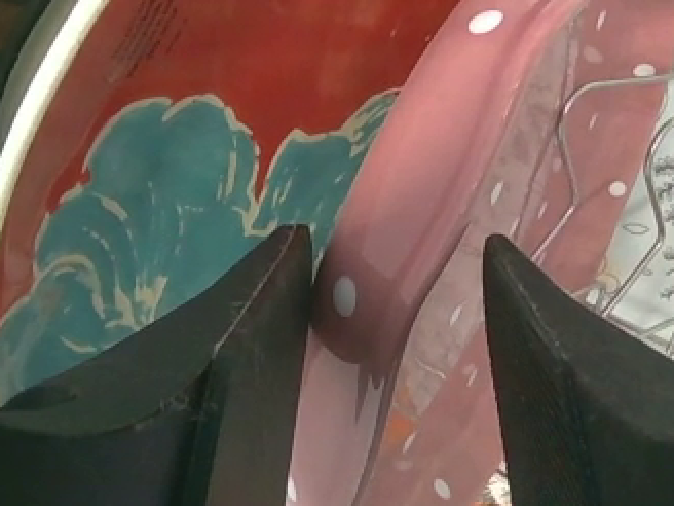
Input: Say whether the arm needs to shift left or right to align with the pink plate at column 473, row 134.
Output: Right, I think.
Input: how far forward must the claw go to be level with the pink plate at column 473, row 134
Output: Approx. 0.8 centimeters.
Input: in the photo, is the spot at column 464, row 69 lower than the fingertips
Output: No.
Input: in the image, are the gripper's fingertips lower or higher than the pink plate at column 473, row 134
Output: In the image, the gripper's fingertips appear lower than the pink plate at column 473, row 134.
